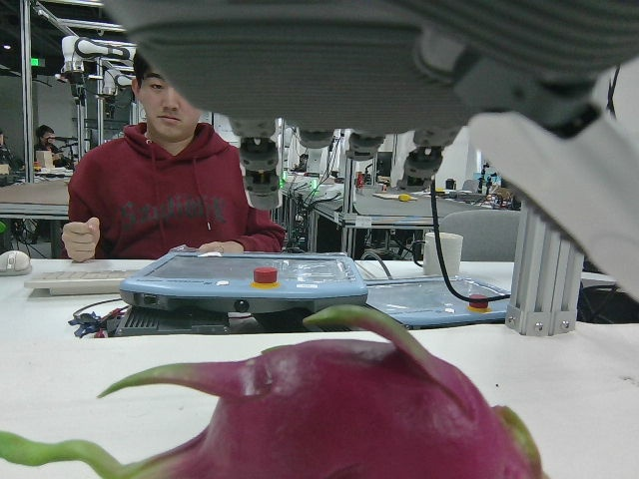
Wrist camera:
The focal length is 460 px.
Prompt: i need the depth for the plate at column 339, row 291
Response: There isn't a plate in this view.

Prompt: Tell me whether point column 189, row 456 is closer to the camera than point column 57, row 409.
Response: Yes

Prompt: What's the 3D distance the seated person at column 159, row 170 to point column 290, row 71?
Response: 110.8 cm

